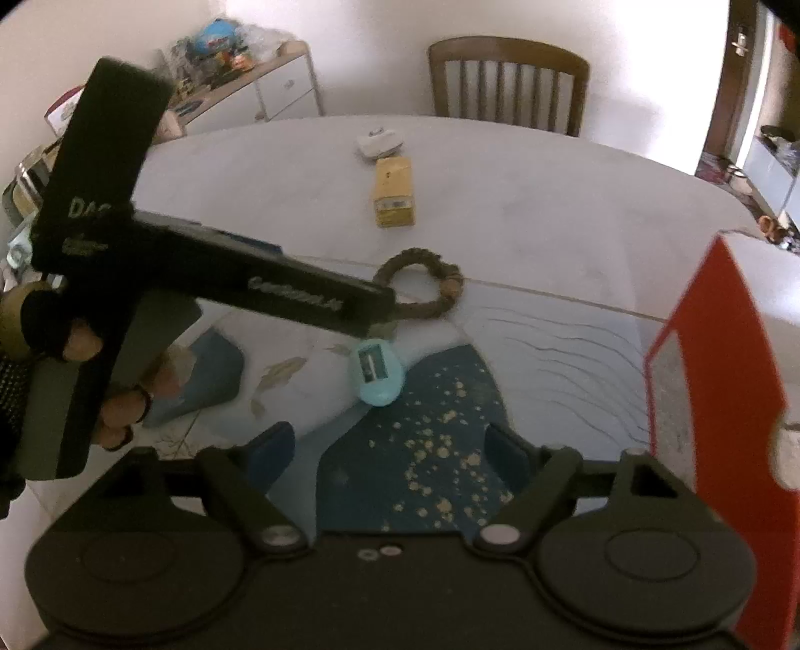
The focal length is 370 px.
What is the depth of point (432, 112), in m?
1.022
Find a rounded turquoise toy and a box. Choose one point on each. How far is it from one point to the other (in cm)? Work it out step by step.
Rounded turquoise toy: at (376, 369), depth ≈ 20.3 cm
Box: at (393, 195), depth ≈ 28.2 cm
Difference across the image ≈ 13.2 cm
Depth difference = 28.2 - 20.3 = 7.9 cm
Total distance = sqrt(difference across the image^2 + depth difference^2) = sqrt(13.2^2 + 7.9^2) = 15.4 cm
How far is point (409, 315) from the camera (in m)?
0.243
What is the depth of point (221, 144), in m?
0.499
